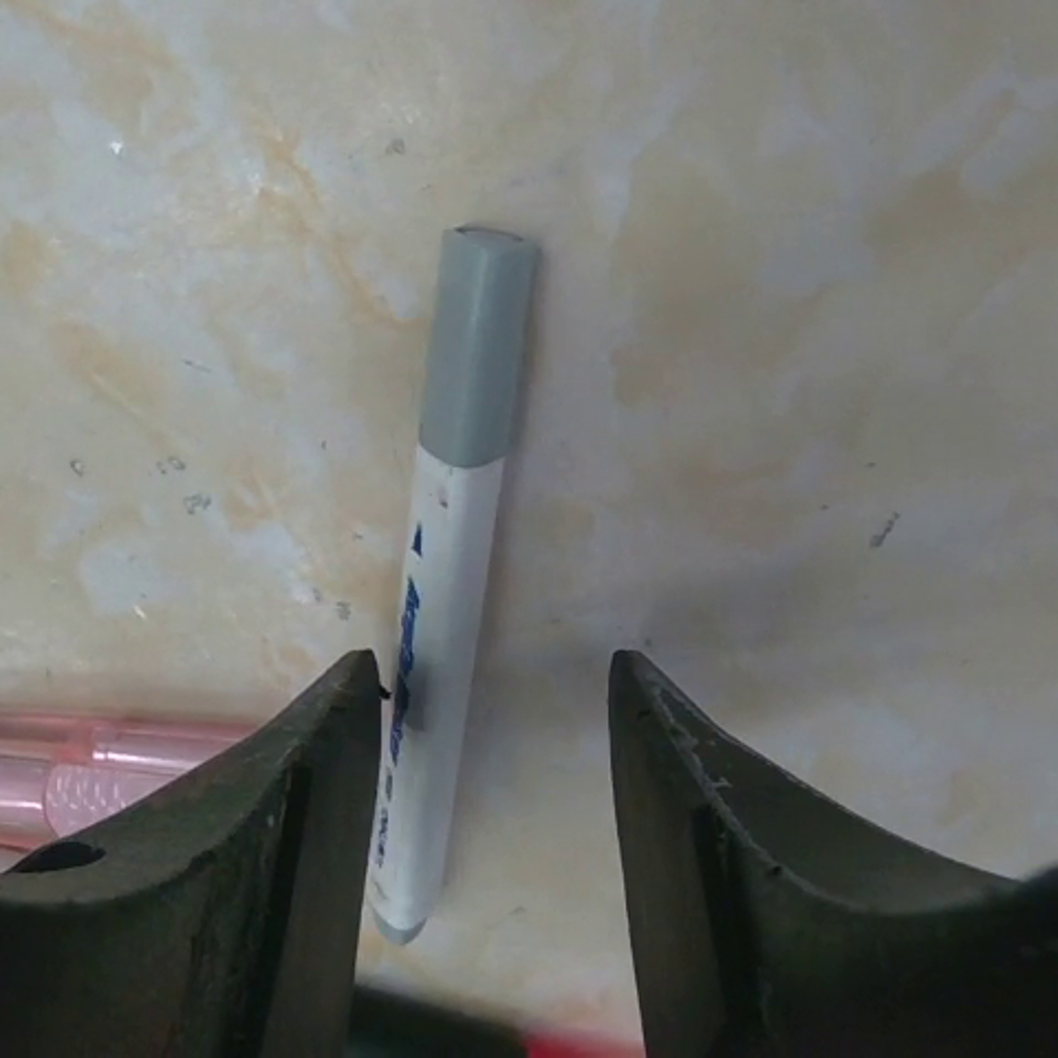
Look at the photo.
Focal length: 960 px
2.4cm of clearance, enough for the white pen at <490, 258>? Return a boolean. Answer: True
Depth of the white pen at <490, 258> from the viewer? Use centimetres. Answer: 12.4
